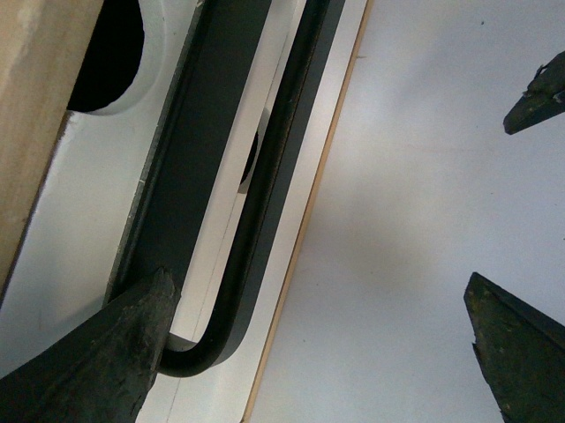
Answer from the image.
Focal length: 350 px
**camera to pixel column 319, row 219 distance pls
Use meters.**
0.262 m

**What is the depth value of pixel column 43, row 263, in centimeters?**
7.4 cm

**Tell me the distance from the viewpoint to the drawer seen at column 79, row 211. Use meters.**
0.079 m

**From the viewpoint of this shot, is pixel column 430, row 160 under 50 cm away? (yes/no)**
yes

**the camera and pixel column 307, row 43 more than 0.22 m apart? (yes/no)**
no

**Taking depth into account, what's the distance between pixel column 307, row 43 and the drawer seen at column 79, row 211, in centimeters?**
7.2 cm

